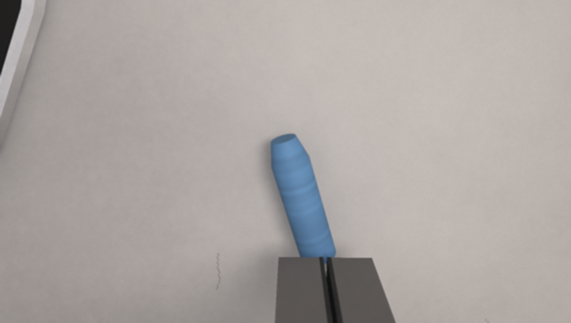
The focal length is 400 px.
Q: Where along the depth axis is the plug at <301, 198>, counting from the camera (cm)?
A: The depth is 10.9 centimetres.
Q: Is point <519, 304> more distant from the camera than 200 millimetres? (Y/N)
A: N
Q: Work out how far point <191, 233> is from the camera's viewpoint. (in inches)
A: Roughly 4.9 inches.
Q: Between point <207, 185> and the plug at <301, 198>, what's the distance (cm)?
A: That's roughly 3.0 centimetres.
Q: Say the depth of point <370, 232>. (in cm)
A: It's 12.7 centimetres away.
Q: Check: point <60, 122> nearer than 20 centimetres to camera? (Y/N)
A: Y
